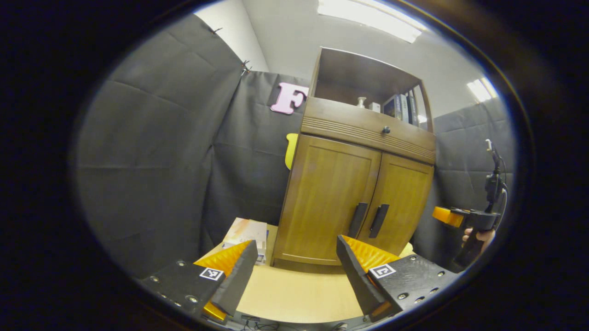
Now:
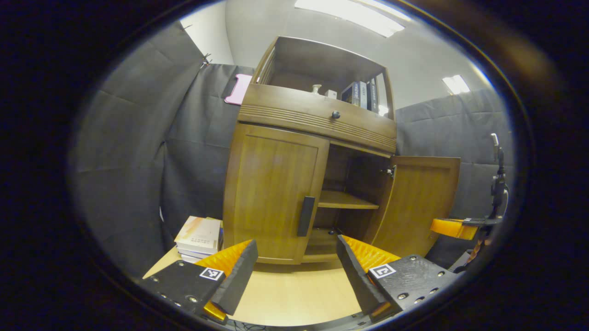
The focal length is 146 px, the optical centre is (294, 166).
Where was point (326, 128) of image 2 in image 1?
[378, 141]
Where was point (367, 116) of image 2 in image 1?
[411, 130]
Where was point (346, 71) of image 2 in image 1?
[385, 83]
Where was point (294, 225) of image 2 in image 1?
[345, 229]
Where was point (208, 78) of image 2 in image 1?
[252, 85]
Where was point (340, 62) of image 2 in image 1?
[381, 74]
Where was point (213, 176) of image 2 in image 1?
[260, 181]
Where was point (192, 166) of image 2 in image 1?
[240, 170]
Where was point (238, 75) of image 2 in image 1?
[281, 84]
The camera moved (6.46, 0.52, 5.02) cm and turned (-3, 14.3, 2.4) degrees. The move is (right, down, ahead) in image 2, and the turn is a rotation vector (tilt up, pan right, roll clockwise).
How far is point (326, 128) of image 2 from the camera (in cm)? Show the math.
Match in image 1: (378, 141)
Lens distortion: too large to triangulate
Estimated depth ≈ 42.8 cm
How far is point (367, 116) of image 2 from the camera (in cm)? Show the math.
Match in image 1: (411, 130)
Lens distortion: too large to triangulate
Estimated depth ≈ 46.0 cm
